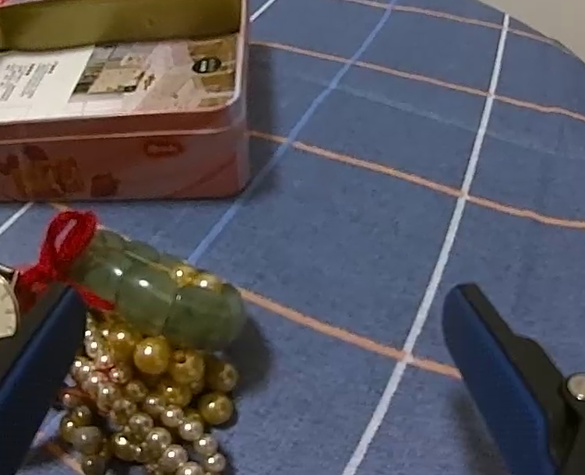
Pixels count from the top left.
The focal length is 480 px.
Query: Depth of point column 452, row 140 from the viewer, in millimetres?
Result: 238
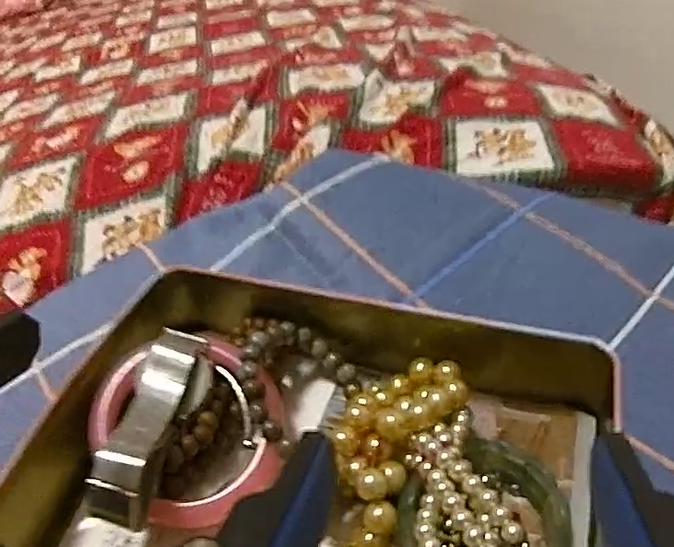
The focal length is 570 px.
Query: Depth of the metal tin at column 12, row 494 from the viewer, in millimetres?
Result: 167
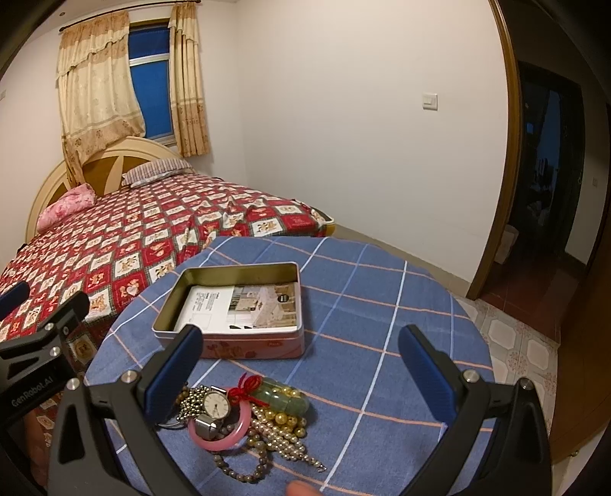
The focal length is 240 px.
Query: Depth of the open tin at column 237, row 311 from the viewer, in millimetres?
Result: 345
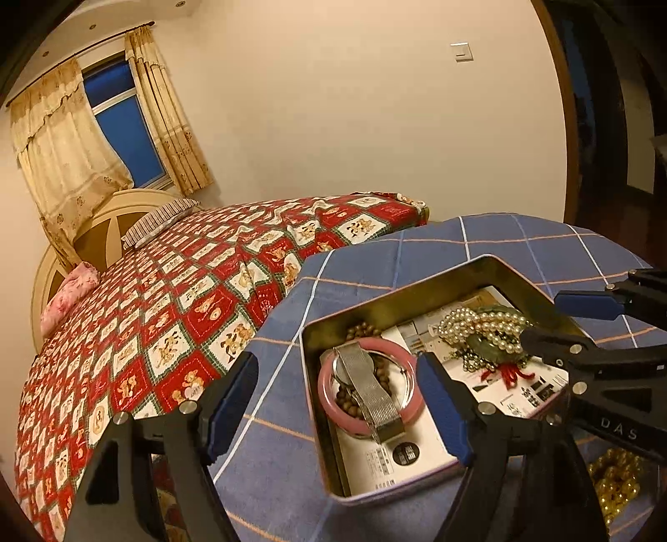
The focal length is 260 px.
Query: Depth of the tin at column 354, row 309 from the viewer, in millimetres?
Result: 219
